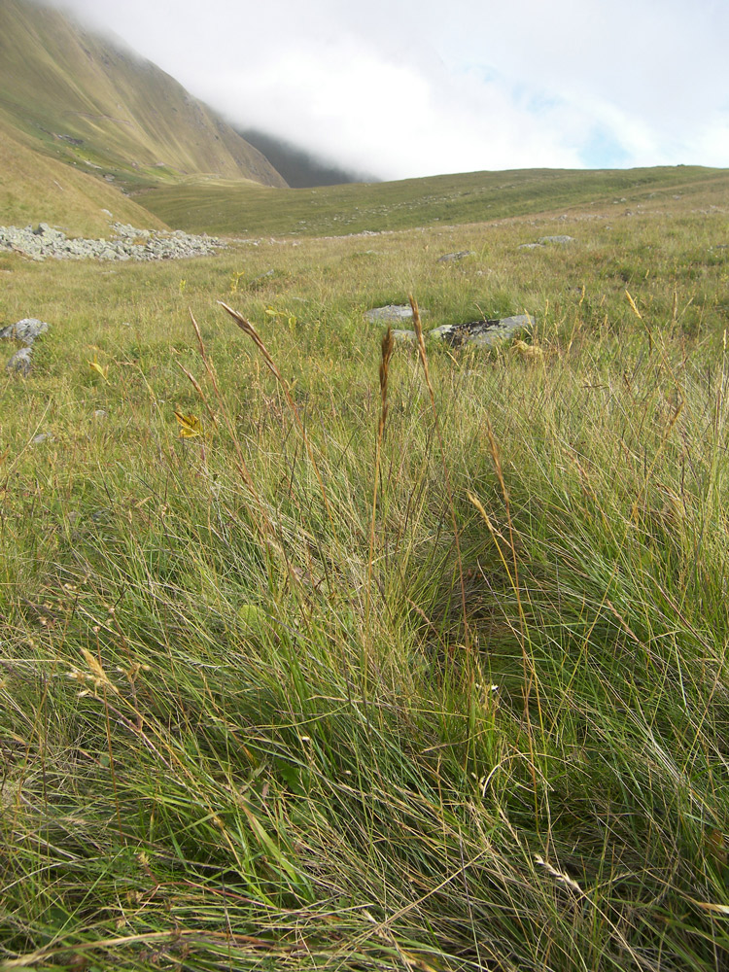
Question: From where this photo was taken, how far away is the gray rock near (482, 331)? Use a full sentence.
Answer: The depth of the gray rock near (482, 331) is 3.76 m.

